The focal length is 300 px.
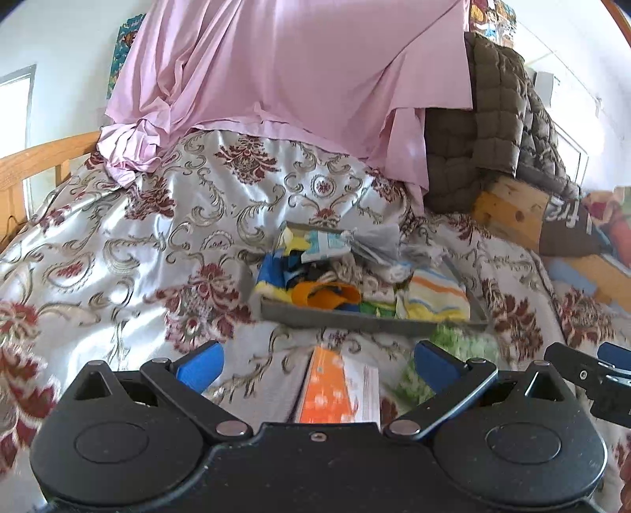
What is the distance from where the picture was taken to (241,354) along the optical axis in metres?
0.324

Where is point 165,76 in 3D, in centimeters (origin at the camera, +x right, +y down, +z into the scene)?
(-54.3, -69.1, 76.4)

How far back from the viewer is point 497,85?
1.985ft

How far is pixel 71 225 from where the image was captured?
1.062ft

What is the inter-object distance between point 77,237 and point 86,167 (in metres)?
0.323

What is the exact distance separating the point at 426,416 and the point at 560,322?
483mm

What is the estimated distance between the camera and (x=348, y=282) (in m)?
0.456

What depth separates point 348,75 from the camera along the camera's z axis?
90.0 centimetres

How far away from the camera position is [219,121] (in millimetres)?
718

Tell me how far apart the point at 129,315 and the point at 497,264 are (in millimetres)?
636

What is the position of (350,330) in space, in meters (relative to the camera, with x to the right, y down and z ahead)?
(0.043, 0.079, 0.397)

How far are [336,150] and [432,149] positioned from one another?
0.298 metres

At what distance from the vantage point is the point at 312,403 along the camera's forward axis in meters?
0.235

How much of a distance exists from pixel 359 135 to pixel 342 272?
0.730m

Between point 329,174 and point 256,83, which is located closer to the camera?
point 329,174

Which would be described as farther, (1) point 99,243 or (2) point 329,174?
(2) point 329,174

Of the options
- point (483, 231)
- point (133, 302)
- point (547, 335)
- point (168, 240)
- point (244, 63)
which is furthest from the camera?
point (244, 63)

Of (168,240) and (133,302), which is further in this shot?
(168,240)

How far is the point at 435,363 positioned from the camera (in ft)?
0.361

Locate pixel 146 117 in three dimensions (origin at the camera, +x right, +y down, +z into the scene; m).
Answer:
(-0.552, -0.498, 0.732)

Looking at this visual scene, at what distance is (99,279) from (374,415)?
0.329m

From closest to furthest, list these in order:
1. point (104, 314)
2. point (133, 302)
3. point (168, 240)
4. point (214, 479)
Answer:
point (214, 479), point (104, 314), point (133, 302), point (168, 240)

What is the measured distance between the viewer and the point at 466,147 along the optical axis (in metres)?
0.752
